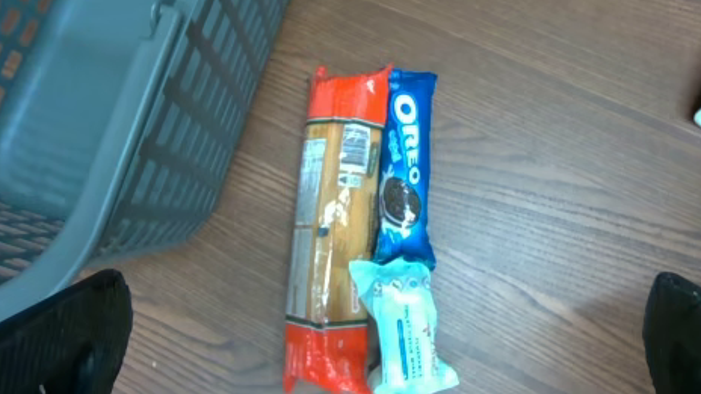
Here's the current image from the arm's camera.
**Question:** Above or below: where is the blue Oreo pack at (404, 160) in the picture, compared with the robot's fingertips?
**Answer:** Above

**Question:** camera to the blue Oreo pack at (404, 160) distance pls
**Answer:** 46.3 cm

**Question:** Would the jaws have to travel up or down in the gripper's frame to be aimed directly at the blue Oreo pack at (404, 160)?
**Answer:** Down

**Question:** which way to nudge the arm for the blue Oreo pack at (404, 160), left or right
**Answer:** Right

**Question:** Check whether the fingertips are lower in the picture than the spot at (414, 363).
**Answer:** No

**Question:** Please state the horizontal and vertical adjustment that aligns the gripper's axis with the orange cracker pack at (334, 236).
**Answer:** Left 4.0 cm, down 20.4 cm

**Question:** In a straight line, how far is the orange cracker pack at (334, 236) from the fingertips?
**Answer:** 34.3 cm

